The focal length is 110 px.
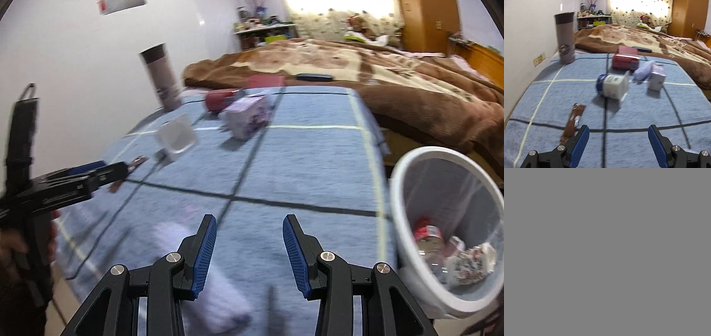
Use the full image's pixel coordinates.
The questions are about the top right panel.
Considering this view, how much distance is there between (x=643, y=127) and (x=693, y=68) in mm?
647

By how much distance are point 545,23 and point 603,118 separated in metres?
1.501

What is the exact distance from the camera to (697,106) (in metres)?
0.209

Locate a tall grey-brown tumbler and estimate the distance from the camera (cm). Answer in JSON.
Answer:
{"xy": [565, 38], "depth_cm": 32.9}

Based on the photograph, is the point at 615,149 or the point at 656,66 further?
the point at 656,66

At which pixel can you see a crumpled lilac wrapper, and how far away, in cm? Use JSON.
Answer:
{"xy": [643, 72], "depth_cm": 28.2}

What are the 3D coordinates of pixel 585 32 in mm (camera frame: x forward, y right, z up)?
(818, -191, 437)

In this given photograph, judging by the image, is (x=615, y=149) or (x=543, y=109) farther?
(x=543, y=109)

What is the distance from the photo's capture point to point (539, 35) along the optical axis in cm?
104.2

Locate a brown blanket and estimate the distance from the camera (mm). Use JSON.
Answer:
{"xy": [672, 48], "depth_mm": 780}

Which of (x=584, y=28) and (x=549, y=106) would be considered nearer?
(x=549, y=106)

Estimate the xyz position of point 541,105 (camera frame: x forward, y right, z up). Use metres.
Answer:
(0.218, -0.159, -0.045)

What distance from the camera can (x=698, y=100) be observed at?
8.93 inches

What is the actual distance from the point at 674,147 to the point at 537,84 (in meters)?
0.359

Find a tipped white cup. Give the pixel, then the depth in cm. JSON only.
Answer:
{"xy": [613, 86], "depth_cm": 20.5}

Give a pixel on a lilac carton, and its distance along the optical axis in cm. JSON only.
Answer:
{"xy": [657, 81], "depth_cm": 24.5}

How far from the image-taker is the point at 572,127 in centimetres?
17.1

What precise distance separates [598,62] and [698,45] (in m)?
1.742

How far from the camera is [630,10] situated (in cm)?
204.4

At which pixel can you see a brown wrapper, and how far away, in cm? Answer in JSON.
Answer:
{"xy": [573, 122], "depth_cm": 18.0}

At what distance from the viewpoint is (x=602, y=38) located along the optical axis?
0.775 meters

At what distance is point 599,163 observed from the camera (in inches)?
5.00

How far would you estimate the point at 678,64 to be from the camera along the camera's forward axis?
0.553 meters
